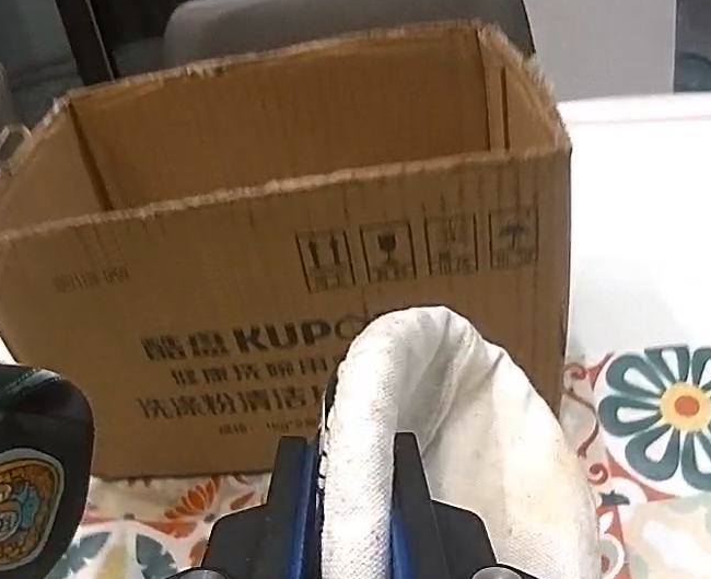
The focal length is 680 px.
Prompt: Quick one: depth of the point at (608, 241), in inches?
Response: 15.9 inches.

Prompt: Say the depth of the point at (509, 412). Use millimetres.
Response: 134 millimetres.

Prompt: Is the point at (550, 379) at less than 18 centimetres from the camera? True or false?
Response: False.

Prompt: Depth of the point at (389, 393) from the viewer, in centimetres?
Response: 11.6 centimetres.

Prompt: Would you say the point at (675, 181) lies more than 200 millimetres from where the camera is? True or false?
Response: True.

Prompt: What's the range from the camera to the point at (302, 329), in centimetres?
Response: 24.7 centimetres.

